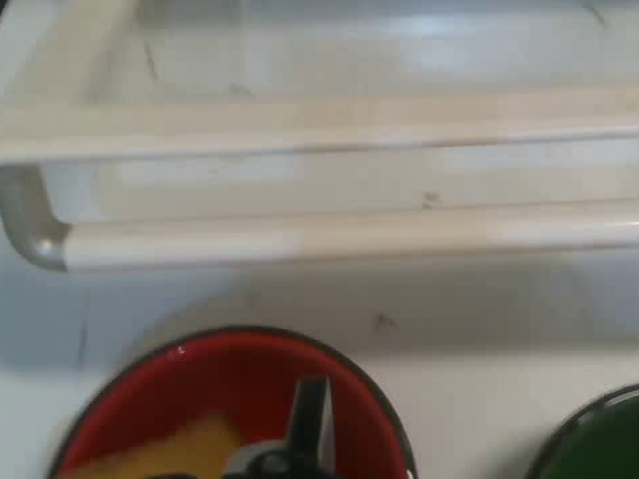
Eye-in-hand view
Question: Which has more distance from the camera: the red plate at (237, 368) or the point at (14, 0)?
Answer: The point at (14, 0).

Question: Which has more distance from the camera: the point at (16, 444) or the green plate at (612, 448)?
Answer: The point at (16, 444).

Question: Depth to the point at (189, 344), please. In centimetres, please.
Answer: Roughly 35.9 centimetres.

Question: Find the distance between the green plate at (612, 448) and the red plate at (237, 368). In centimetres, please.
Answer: Roughly 16.9 centimetres.

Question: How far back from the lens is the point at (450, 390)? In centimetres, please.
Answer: Roughly 40.5 centimetres.

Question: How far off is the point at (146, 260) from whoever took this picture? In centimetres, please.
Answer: Roughly 32.1 centimetres.

